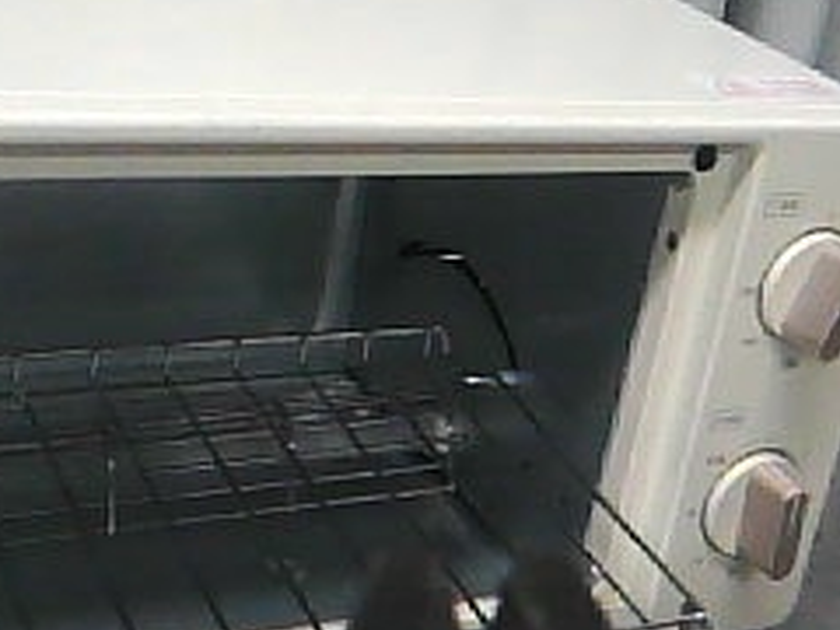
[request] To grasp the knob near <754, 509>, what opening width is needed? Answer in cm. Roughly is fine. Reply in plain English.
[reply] For the knob near <754, 509>, the width is 3 cm.
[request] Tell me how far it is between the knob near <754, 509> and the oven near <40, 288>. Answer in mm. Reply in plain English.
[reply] Straight-line distance, the knob near <754, 509> to the oven near <40, 288>: 273 mm.
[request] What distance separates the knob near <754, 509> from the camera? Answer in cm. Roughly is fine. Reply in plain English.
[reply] The knob near <754, 509> is at a depth of 52 cm.
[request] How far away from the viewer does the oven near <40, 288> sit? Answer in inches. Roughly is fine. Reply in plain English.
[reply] The camera sees the oven near <40, 288> at a depth of 25 in.
